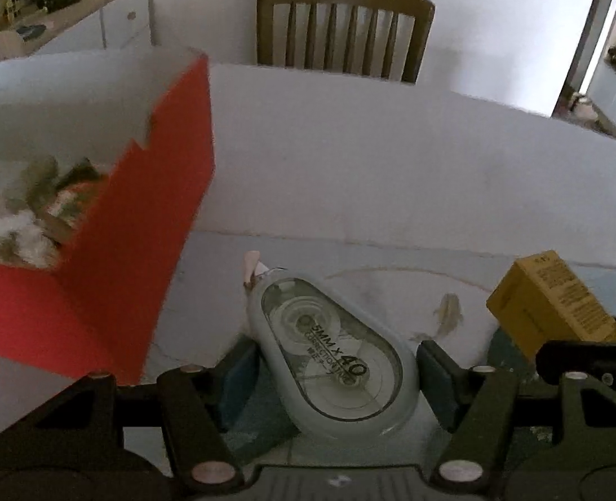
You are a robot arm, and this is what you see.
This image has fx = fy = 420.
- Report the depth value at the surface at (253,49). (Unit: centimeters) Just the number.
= 110.6
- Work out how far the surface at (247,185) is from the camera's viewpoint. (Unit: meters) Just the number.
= 0.342
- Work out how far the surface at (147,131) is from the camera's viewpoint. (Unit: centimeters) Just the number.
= 21.0
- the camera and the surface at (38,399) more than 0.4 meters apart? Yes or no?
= No
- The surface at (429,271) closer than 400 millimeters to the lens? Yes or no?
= Yes
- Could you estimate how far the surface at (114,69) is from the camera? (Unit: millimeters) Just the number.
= 286
